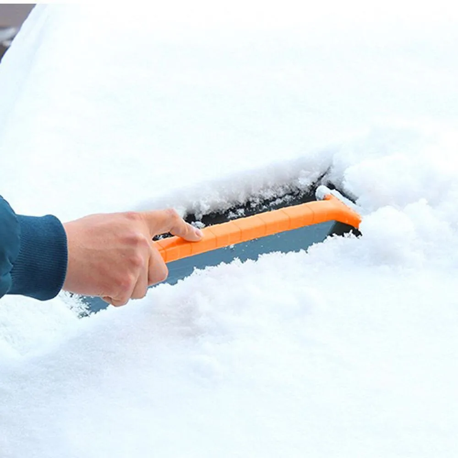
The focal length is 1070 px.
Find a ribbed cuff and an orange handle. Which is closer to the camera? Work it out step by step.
Ribbed cuff: at (40, 258), depth ≈ 108.5 cm
Orange handle: at (259, 227), depth ≈ 131.0 cm
Compare the depths: 108.5 < 131.0
Closer to the camera: ribbed cuff
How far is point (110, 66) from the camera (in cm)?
175.9
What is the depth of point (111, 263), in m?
1.143
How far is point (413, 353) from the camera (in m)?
1.177
